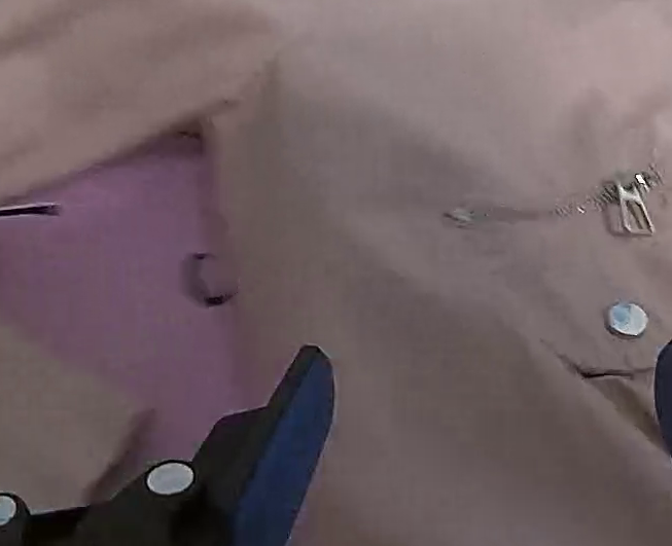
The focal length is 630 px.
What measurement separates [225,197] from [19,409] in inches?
4.43

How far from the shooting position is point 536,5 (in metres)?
0.307

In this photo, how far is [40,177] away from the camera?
25.5cm

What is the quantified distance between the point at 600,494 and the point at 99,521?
0.503 ft

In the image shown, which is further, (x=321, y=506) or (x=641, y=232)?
(x=641, y=232)

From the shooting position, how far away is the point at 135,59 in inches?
9.39

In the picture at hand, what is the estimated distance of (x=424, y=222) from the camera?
0.773 ft

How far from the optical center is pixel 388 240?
232mm

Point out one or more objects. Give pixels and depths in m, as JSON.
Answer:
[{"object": "snap pocket", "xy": [628, 315], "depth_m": 0.212}, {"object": "dusty-pink zip jacket", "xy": [489, 103], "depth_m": 0.263}, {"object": "pink bedsheet", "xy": [117, 248], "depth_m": 0.238}]

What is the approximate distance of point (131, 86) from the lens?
9.61 inches

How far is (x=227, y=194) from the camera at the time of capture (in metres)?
0.246

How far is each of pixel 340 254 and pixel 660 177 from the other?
14.1 centimetres

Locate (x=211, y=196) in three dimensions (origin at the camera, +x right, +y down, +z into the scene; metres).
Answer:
(-0.050, -0.029, 0.250)

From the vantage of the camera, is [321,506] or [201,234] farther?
[201,234]

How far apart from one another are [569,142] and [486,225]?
59mm

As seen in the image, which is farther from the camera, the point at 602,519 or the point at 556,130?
the point at 556,130

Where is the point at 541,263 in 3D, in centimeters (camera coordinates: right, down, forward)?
(7.6, -0.3, 22.8)

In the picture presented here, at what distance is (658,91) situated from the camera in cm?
27.1
